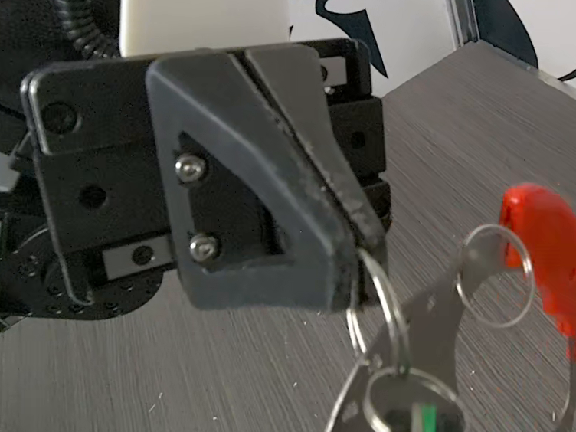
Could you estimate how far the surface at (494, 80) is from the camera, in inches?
24.3 in
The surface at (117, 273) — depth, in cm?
17.0 cm
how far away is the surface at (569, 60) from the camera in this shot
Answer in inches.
22.1 in
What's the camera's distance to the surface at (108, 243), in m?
0.165 m
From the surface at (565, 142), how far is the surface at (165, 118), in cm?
49.7 cm
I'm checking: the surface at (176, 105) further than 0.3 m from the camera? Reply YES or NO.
NO
